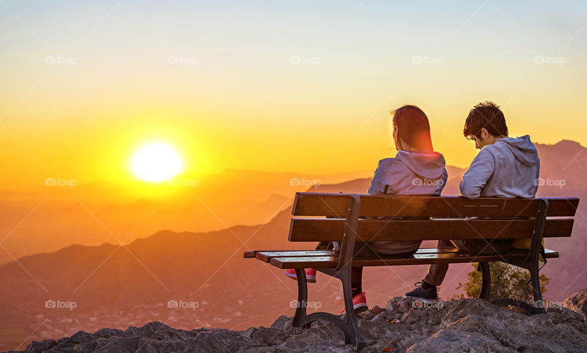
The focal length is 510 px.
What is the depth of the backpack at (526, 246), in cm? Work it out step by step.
Endpoints: (513, 242), (547, 261)
Physical size ≈ 32.2 cm
Apparent size = √((547 − 513)² + (261 − 242)²) = 39 px
Depth = focal length × physical size ÷ apparent size = 510 × 32.2 ÷ 39 = 421.1 cm
